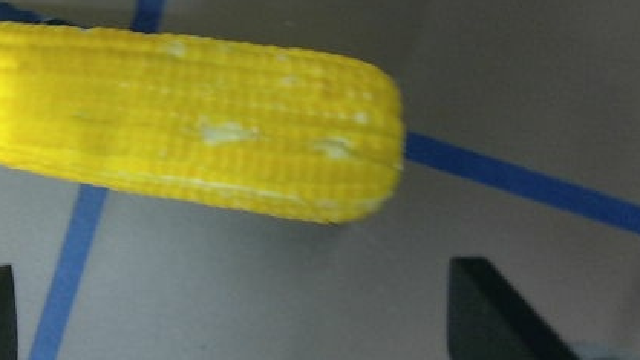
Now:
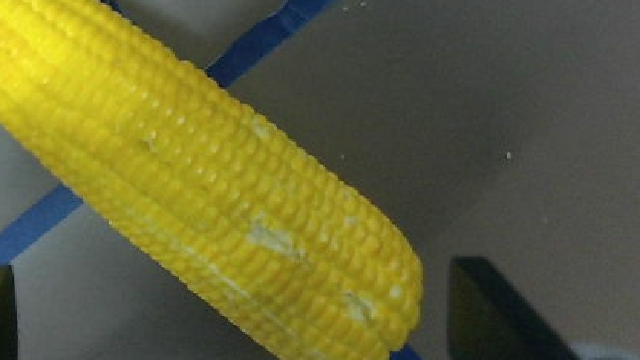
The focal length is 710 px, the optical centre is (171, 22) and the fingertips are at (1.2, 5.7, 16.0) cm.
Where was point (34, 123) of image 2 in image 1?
out of view
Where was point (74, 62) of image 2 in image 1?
out of view
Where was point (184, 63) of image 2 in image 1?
[89, 31]
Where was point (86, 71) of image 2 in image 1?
[1, 86]
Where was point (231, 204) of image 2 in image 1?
[174, 123]
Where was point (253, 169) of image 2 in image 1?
[180, 85]
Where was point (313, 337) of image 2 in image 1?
[313, 191]
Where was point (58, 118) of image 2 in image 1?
[5, 132]
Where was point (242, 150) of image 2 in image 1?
[162, 75]
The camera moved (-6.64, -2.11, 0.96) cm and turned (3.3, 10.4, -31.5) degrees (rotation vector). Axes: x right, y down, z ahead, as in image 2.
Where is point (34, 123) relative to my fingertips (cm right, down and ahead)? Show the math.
Same point in image 1: out of view, so can't triangulate
Depth ≈ 18.4 cm
Right of the camera = (x - centre x) · depth / focal length = (34 - 171) · 18.4 / 710 = -3.6 cm
Down from the camera = (y - centre y) · depth / focal length = (123 - 22) · 18.4 / 710 = 2.6 cm
Offset = (right, down, depth) - fingertips = (-3.6, 2.6, 18.4) - (1.2, 5.7, 16.0) = (-4.8, -3.1, 2.4) cm
Between the fingers? no
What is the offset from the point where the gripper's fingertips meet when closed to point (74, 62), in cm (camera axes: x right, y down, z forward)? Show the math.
Same point in image 1: out of view, so can't triangulate
Depth ≈ 18.2 cm
Right of the camera = (x - centre x) · depth / focal length = (74 - 171) · 18.2 / 710 = -2.5 cm
Down from the camera = (y - centre y) · depth / focal length = (62 - 22) · 18.2 / 710 = 1.0 cm
Offset = (right, down, depth) - fingertips = (-2.5, 1.0, 18.2) - (1.2, 5.7, 16.0) = (-3.7, -4.7, 2.2) cm
Between the fingers? no
